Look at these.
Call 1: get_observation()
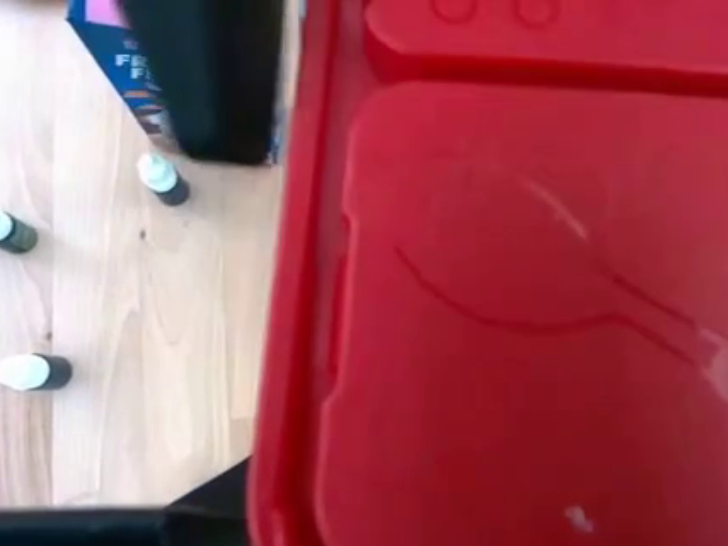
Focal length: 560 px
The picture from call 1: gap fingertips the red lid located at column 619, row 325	0.060 meters
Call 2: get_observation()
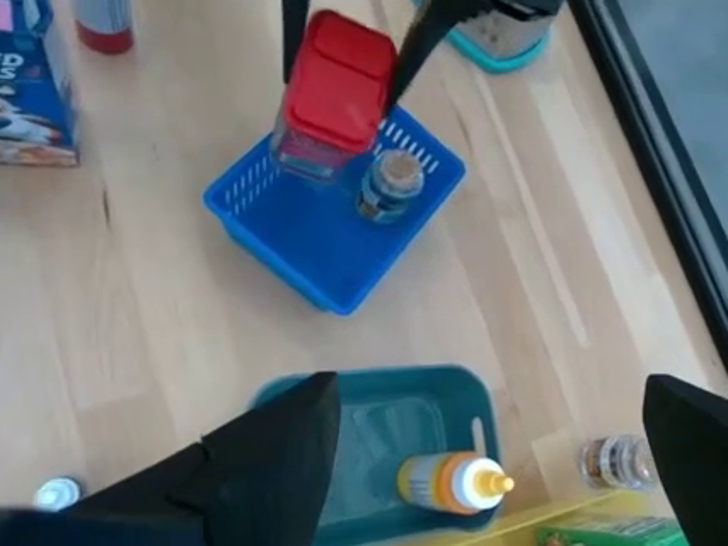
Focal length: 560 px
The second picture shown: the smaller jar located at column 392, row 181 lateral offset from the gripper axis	Left by 0.048 meters
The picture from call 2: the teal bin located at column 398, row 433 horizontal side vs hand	Left
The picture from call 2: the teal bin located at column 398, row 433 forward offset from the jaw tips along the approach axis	0.239 meters
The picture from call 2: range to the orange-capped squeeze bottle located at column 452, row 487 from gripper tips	0.218 meters
